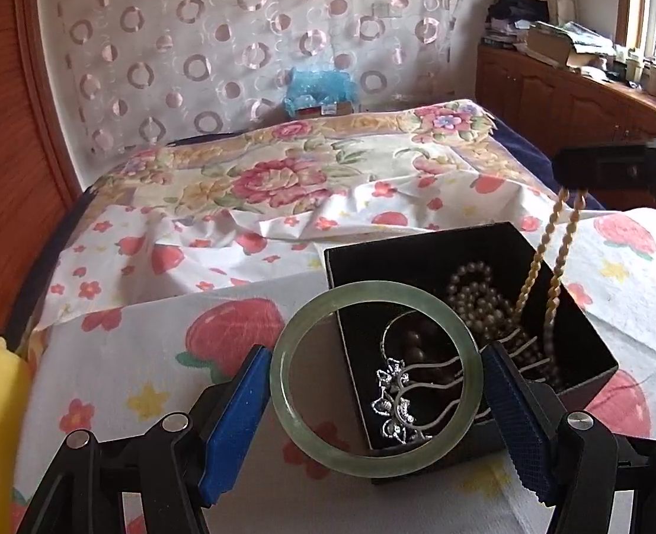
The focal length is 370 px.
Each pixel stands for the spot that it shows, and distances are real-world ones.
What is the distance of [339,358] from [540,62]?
6.026 feet

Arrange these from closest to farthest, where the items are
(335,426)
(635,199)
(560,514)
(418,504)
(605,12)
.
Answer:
(560,514), (418,504), (335,426), (635,199), (605,12)

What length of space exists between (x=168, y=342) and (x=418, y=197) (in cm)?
71.4

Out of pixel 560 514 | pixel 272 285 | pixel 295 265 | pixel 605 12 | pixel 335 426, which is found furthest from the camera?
pixel 605 12

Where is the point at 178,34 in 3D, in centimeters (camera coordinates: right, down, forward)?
(-81.6, -117.0, 148.5)

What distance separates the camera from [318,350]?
23.5 centimetres

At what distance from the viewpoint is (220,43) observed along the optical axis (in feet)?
5.16

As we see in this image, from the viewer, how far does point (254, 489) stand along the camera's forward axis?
16.8cm

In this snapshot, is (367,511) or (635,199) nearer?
(367,511)

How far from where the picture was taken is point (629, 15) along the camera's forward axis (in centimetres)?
98.2

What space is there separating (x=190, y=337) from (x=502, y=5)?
2.24 m

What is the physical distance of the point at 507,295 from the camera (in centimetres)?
23.3

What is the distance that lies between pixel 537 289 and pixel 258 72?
1.93m

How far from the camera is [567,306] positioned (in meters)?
0.17

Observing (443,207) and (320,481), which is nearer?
(320,481)

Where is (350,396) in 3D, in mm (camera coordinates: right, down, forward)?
(12, 77, 206)

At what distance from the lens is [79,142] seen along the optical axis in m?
1.68

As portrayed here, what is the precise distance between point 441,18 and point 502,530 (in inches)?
86.22

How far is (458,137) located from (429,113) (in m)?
0.20

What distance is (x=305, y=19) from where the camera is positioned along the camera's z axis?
159.6cm

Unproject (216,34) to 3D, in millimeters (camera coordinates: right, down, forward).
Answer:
(-616, -1171, 1538)

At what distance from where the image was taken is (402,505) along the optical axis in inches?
6.05

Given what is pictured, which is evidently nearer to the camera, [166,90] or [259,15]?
[259,15]
